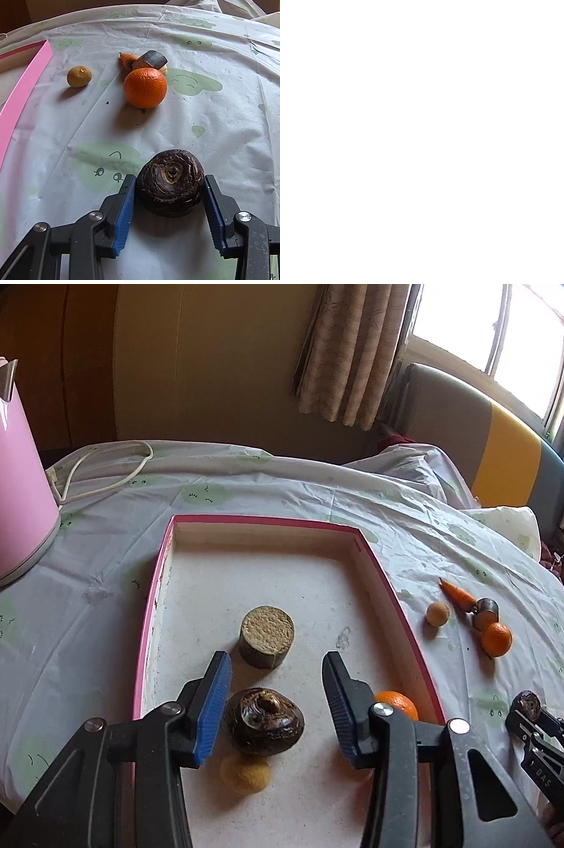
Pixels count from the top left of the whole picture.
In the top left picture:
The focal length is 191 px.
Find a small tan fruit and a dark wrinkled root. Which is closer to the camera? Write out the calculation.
Small tan fruit: pixel (79, 76), depth ≈ 18.7 cm
Dark wrinkled root: pixel (170, 186), depth ≈ 10.7 cm
Depths: 10.7 < 18.7
Closer: dark wrinkled root
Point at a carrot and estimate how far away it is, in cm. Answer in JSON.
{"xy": [128, 57], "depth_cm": 20.8}
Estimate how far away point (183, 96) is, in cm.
18.9
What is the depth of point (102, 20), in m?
0.322
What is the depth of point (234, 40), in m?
0.275
